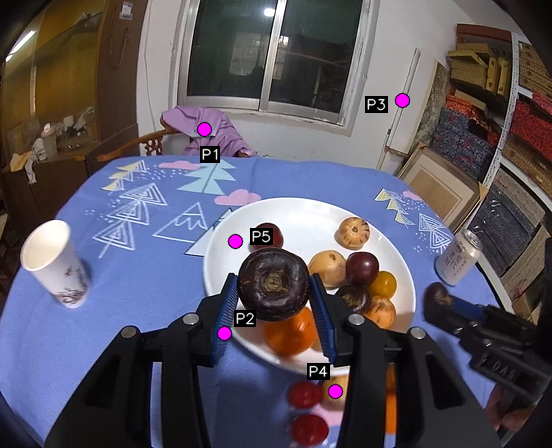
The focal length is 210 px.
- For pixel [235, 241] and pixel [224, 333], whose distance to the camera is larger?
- pixel [235, 241]
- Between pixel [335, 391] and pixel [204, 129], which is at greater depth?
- pixel [204, 129]
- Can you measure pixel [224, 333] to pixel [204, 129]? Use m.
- 0.988 m
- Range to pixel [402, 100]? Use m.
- 1.051 m
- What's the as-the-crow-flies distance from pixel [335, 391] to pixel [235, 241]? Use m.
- 0.202 m
